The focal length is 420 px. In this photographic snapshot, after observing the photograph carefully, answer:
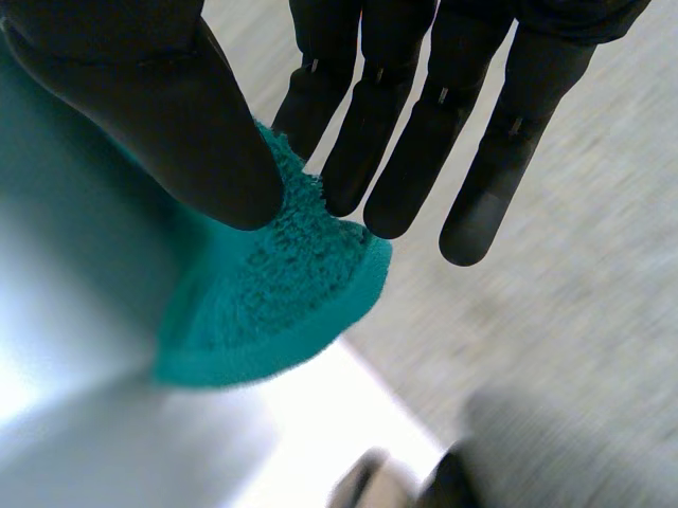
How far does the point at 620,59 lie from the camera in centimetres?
43.5

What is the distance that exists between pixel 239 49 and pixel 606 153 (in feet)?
1.533

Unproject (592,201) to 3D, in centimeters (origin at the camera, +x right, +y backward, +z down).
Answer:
(29.1, -46.8, -5.5)

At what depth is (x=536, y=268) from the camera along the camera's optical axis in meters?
0.503

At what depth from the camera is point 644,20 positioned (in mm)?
424

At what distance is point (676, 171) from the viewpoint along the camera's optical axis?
0.436m

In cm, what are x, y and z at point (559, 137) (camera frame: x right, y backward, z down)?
(25.3, -46.7, -12.8)

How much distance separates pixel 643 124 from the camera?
1.438 feet

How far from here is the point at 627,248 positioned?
1.523ft

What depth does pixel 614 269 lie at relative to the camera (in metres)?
0.473

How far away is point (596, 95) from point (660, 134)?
0.076 meters

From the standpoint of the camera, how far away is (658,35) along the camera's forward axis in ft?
1.382

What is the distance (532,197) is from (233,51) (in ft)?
1.405

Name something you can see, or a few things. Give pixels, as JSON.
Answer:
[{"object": "towel", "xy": [277, 297]}]

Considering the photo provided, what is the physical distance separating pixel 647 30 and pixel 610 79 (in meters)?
0.053
